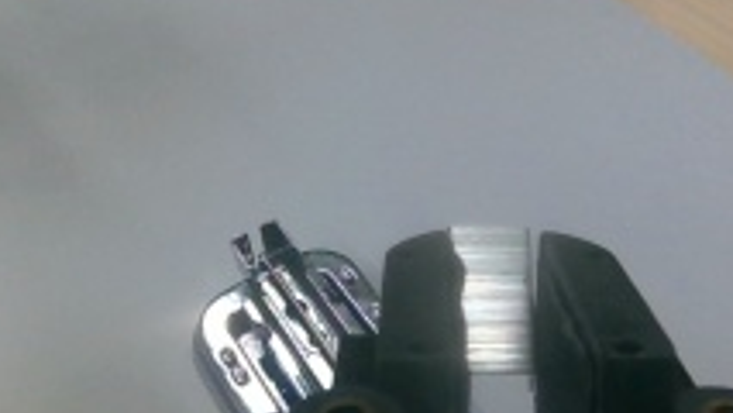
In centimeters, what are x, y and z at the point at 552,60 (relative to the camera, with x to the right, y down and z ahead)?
(8.3, -6.5, 33.0)

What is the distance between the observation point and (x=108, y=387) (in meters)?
0.23

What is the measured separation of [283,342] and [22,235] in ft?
0.39

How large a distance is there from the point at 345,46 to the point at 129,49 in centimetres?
9.8

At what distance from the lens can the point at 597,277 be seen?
8.7 cm

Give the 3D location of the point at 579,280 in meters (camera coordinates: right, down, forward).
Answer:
(0.025, 0.009, 0.087)

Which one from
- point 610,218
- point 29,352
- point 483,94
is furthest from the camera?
point 483,94

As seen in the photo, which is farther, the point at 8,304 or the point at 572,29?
the point at 572,29

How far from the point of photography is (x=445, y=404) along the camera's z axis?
0.07 m

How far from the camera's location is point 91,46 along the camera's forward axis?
1.164 ft

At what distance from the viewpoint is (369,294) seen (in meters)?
0.23

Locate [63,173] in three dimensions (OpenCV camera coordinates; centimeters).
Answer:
(-11.5, -1.2, 29.8)

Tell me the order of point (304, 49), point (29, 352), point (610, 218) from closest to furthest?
point (29, 352), point (610, 218), point (304, 49)

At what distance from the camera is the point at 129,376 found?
0.23 m

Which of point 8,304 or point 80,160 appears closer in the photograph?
point 8,304

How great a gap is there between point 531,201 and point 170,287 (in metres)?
0.13

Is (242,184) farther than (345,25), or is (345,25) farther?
(345,25)

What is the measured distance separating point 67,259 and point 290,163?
0.285 feet

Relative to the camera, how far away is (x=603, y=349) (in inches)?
2.85

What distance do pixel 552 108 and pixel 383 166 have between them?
0.253 feet

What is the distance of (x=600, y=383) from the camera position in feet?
0.23

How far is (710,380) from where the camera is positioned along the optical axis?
219 mm

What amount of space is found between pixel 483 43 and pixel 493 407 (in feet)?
0.60
